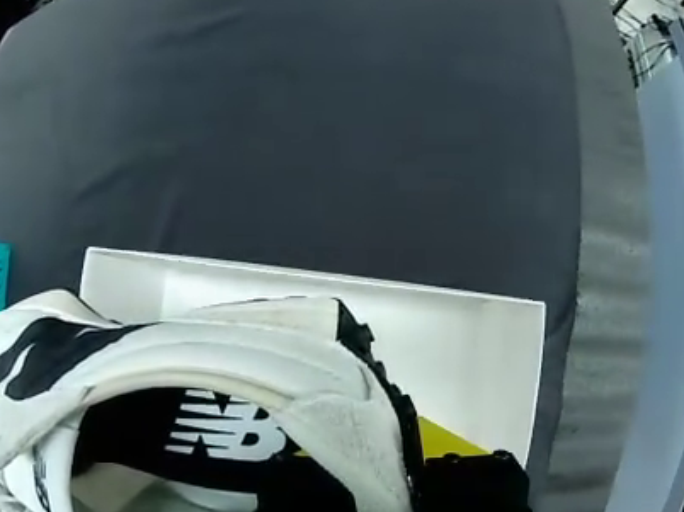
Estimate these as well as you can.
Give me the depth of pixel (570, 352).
347 mm.

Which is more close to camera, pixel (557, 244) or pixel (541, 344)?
Pixel (541, 344) is closer.

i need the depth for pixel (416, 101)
It's about 402 mm away.

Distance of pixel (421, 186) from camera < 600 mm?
yes

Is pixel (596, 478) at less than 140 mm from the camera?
no

